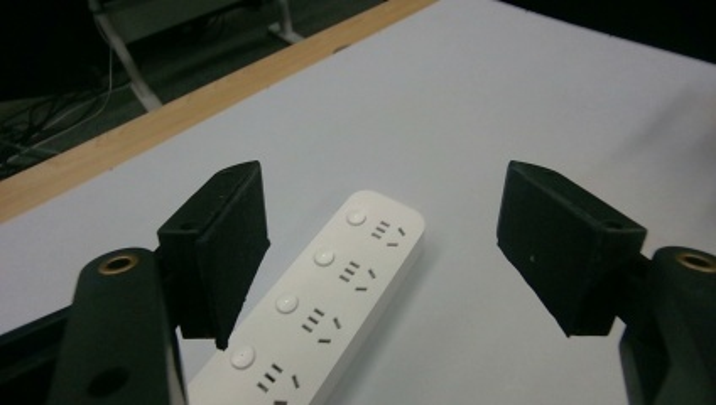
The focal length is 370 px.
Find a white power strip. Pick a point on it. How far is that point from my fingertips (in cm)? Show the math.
Where the fingertips would meet: at (374, 186), depth ≈ 10.8 cm
White power strip: at (326, 304), depth ≈ 24.6 cm
Forward = object depth - fingertip depth = 24.6 - 10.8 = 13.8 cm
Right of the fingertips ≈ -2.6 cm
Down from the fingertips ≈ 7.3 cm
Total distance = √(forward² + right² + down²) = √(13.8² + (-2.6)² + 7.3²) = 15.8 cm
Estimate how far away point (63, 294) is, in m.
0.297
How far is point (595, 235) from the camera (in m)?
0.074
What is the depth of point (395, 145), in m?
0.392
